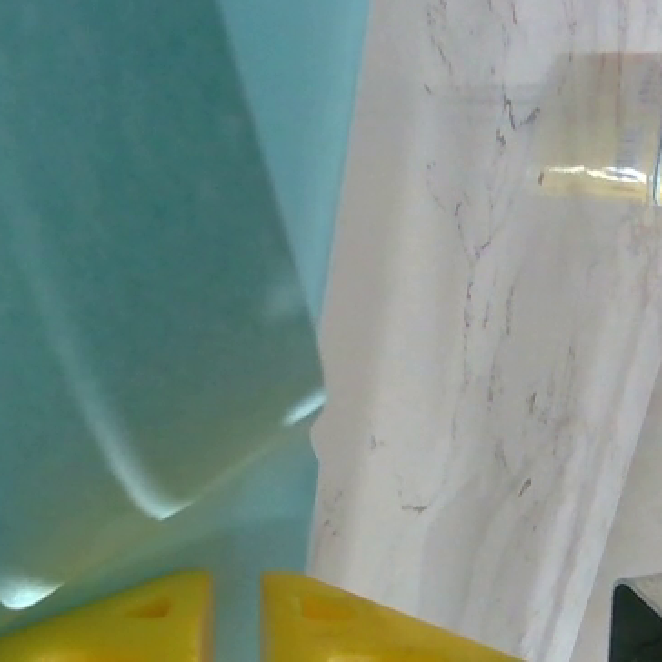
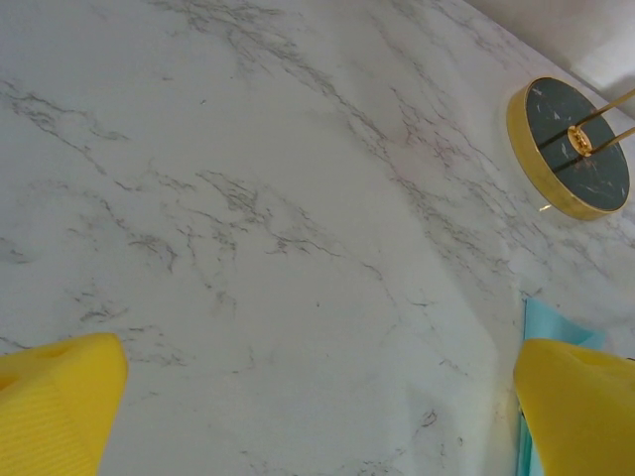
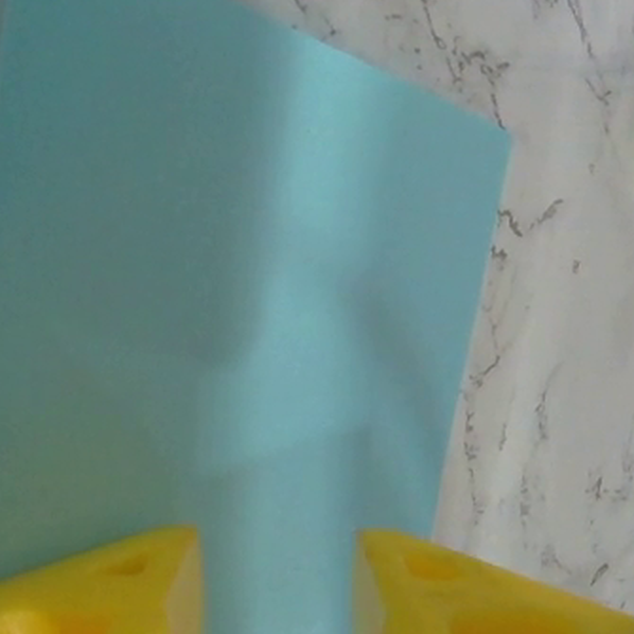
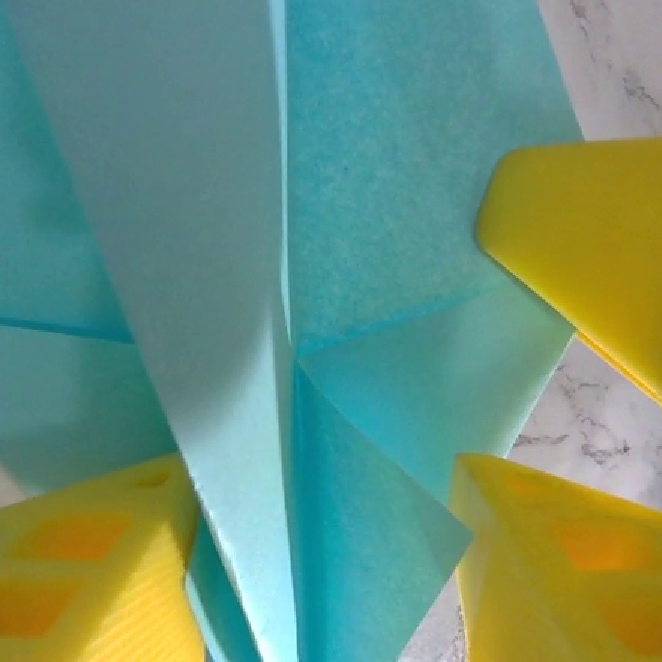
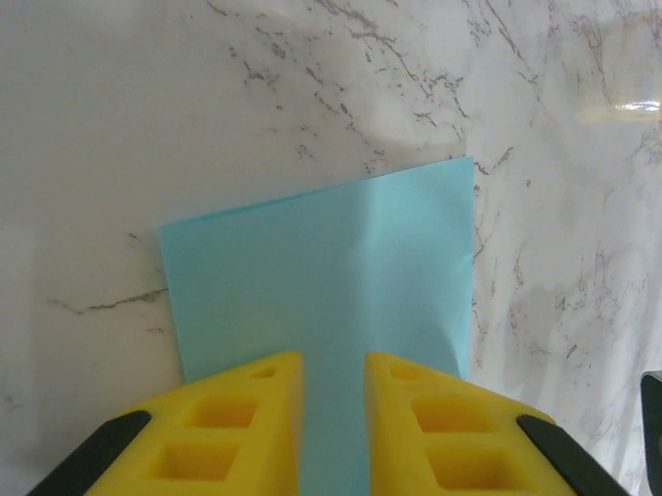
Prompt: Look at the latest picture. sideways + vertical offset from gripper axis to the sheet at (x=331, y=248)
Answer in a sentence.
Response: Adjust 0.1 cm to the left and 2.6 cm up.

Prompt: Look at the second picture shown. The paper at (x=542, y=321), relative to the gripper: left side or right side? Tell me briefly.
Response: Looks like right.

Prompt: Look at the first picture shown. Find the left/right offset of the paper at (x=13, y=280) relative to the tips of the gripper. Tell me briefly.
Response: Roughly 2.1 cm to the left for the paper at (x=13, y=280).

